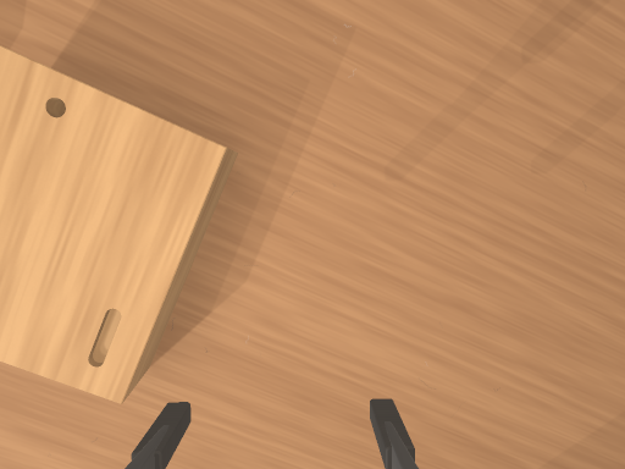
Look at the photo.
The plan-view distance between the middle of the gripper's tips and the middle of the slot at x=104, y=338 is 0.087 meters.
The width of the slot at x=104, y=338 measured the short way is 0.008 meters.
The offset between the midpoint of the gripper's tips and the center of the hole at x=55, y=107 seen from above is 0.151 meters.
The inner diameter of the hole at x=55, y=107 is 0.009 meters.
